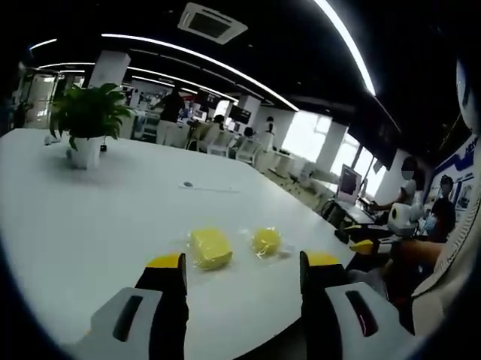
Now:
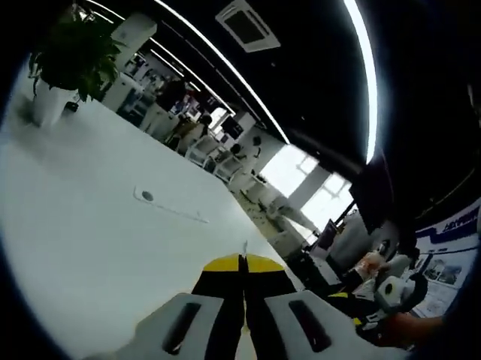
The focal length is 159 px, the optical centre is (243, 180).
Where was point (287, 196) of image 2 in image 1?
[314, 160]
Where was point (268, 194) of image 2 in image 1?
[296, 164]
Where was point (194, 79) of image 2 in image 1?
[186, 84]
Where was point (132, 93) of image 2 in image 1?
[136, 120]
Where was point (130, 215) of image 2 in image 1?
[180, 198]
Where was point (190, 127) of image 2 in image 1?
[205, 130]
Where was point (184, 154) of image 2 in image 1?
[206, 152]
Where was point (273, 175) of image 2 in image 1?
[295, 145]
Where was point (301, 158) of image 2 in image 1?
[315, 120]
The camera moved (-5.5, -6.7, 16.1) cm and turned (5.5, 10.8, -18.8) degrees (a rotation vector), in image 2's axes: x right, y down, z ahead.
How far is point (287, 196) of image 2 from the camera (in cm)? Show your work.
Match in image 1: (314, 160)
Lens distortion: too large to triangulate
Depth by eye ~ 518.5 cm
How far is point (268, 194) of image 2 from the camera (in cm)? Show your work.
Match in image 1: (296, 164)
Lens distortion: small
Without the rotation = (296, 164) rotated by (-5.5, -10.8, 18.8) degrees = (265, 192)
Disparity in x = 265 - 268 = -3 px, too small to triangulate
Depth by eye ~ 497.7 cm
